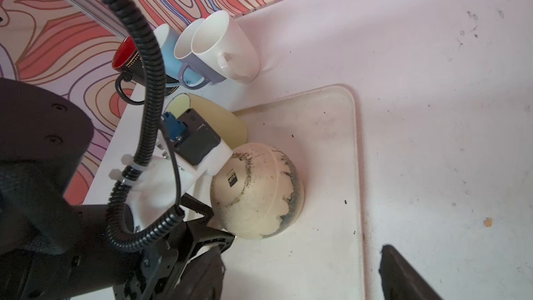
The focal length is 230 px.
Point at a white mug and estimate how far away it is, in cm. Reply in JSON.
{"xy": [221, 46], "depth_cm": 34.1}
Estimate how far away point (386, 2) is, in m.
0.347
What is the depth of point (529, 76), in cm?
22.4
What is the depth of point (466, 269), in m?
0.194
